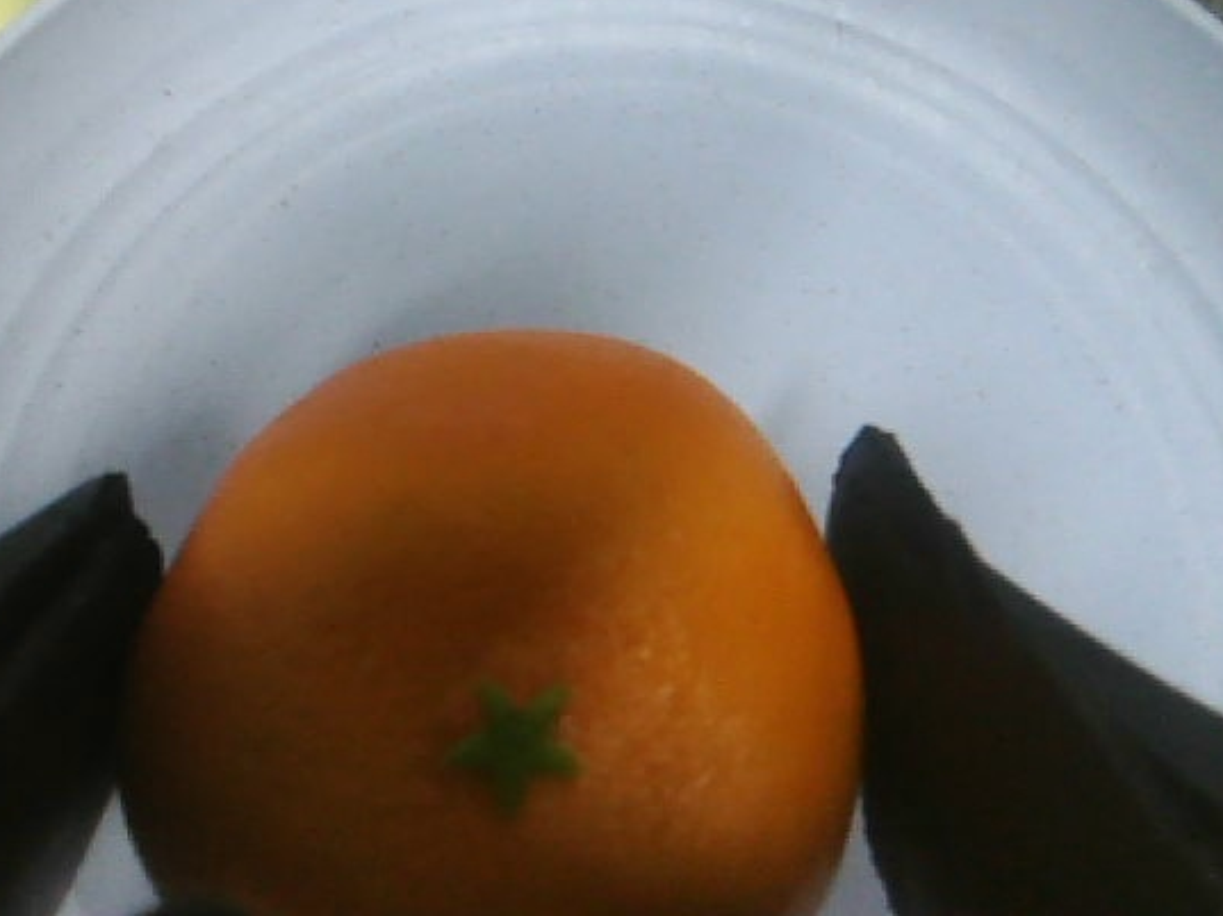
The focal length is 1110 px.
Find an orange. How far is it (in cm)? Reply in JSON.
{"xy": [499, 643], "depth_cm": 8.6}
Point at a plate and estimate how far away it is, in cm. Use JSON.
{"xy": [777, 105], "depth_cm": 17.6}
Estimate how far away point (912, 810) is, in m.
0.093
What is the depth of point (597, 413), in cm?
9.9
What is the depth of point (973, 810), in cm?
8.4
